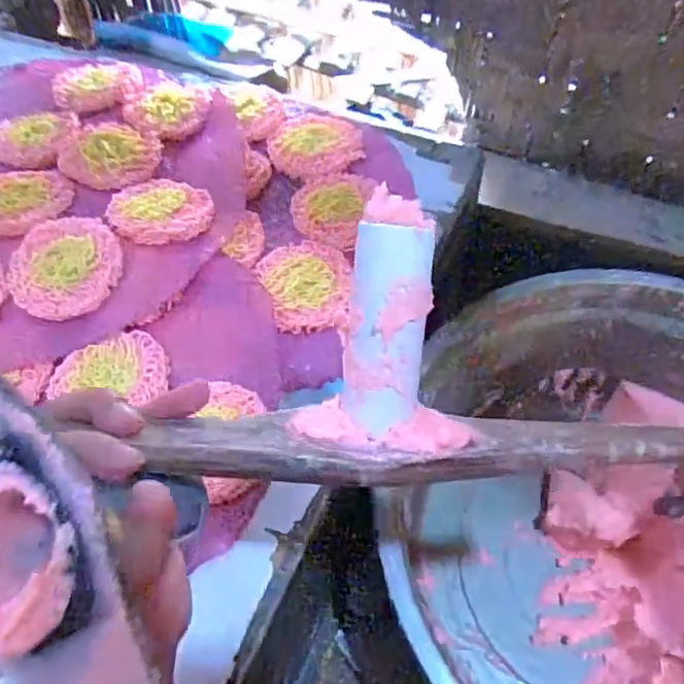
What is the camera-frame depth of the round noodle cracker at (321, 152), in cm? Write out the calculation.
Opposite edges: (268, 156), (362, 134)
Actual span parallel to the image plane: about 8.6 cm
Span in the image = sqrt((362 - 268)^2 + (156 - 134)^2) = 97 px
Focal length: about 640 px
Depth = focal length * actual span / span in the image = 640 * 8.6 / 97 = 56.7 cm
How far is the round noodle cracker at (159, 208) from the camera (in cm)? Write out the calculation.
Opposite edges: (105, 212), (214, 212)
Actual span parallel to the image plane: about 8.4 cm
Span in the image = 214 - 105 = 109 px
Depth = focal length * actual span / span in the image = 640 * 8.4 / 109 = 49.3 cm
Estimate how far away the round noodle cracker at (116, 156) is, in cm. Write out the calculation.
Opposite edges: (57, 158), (161, 157)
Actual span parallel to the image plane: about 8.7 cm
Span in the image = sqrt((161 - 57)^2 + (158 - 157)^2) = 104 px
Depth = focal length * actual span / span in the image = 640 * 8.7 / 104 = 53.5 cm
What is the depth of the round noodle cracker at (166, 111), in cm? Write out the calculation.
Opposite edges: (122, 110), (210, 110)
Actual span parallel to the image plane: about 8.0 cm
Span in the image = 210 - 122 = 88 px
Depth = focal length * actual span / span in the image = 640 * 8.0 / 88 = 58.2 cm
